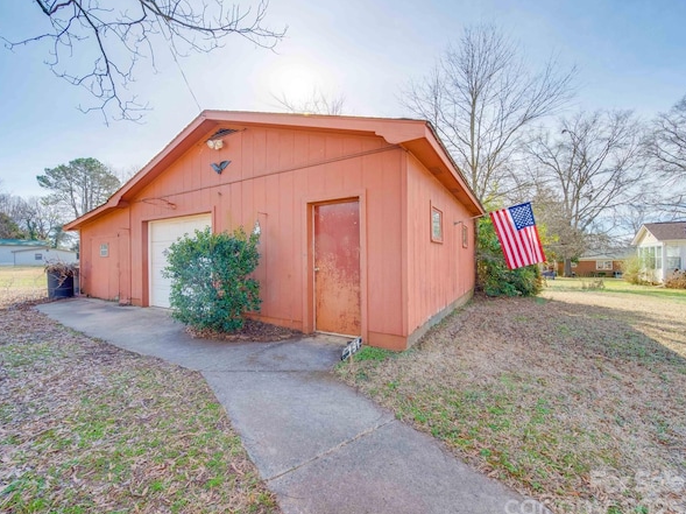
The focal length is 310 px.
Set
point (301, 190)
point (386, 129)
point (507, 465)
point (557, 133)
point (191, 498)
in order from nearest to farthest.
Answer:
point (191, 498) → point (507, 465) → point (386, 129) → point (301, 190) → point (557, 133)

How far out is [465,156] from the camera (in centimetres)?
1364

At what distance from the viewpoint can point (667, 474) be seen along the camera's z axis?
6.27ft

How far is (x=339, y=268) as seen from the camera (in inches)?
190

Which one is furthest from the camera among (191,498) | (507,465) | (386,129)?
(386,129)

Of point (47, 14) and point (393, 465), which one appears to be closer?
point (393, 465)

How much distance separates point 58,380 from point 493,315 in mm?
7529

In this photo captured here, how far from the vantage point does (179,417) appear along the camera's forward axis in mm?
2489

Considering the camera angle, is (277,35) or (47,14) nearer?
(47,14)

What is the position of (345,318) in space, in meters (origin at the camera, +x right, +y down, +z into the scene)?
(0.03, 0.96, 4.79)

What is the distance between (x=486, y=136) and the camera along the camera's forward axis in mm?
13468

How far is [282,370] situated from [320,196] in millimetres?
2631

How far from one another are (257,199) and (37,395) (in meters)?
3.92

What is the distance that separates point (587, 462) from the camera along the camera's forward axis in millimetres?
2000

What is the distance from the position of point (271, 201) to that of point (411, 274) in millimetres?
2797

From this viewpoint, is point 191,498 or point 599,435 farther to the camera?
point 599,435

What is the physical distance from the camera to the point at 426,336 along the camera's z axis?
5.02 meters

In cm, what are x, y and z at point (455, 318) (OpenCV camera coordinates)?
(241, 132, 667)

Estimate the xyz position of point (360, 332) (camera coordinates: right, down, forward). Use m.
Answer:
(0.26, 1.14, 4.67)

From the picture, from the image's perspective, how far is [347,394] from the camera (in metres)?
2.99

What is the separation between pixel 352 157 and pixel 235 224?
2782mm

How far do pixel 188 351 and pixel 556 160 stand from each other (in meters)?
27.3

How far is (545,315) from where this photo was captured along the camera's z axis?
7.06m
